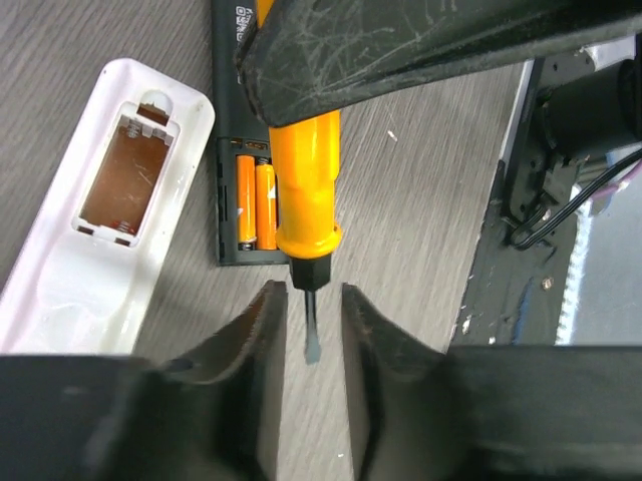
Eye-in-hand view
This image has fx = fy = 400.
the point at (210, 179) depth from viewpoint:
7.6 in
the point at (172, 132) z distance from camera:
6.6 in
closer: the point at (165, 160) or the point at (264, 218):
The point at (165, 160)
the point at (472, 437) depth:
1.3 in
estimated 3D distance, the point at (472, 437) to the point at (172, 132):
6.6 in
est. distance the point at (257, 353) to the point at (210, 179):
5.2 in
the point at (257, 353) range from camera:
3.2 in
